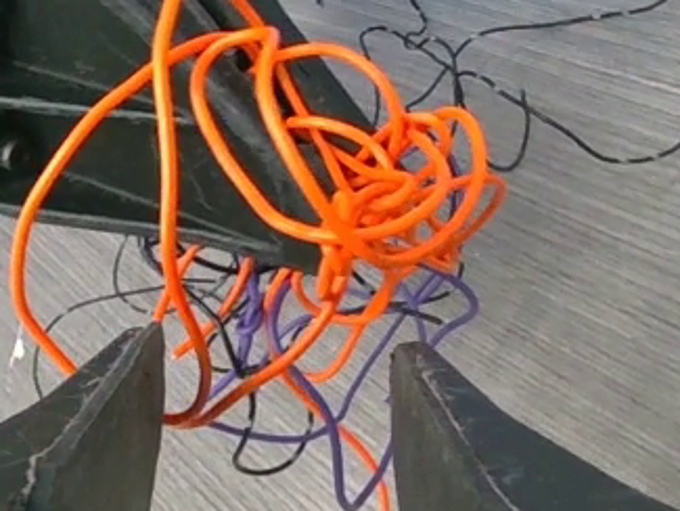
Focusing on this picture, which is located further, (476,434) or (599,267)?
(599,267)

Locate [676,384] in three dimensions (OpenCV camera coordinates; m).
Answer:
(0.097, 0.037, 0.267)

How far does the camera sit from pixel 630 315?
0.284m

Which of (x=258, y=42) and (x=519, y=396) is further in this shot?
(x=519, y=396)

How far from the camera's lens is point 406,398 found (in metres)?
0.133

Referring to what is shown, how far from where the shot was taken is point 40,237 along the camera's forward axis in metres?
0.468

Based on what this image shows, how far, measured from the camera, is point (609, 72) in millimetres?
324

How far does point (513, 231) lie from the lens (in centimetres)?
31.8

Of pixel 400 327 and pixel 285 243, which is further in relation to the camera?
pixel 400 327

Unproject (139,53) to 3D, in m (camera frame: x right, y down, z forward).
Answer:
(-0.035, -0.035, 0.153)

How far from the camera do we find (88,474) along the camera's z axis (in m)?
0.096

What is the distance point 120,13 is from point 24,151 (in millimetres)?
44

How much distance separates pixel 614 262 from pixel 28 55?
197 millimetres

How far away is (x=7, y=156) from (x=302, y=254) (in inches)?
2.50

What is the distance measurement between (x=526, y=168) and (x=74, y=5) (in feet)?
0.673

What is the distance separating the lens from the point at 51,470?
0.283ft

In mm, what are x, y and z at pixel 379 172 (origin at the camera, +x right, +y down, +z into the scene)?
(6, -13, 141)

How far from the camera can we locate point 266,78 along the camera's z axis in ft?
0.476

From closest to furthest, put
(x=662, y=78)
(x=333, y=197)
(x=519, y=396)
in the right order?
(x=333, y=197), (x=519, y=396), (x=662, y=78)

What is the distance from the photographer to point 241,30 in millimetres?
150

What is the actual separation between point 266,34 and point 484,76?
8.49 inches

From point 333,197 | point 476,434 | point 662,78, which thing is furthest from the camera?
point 662,78
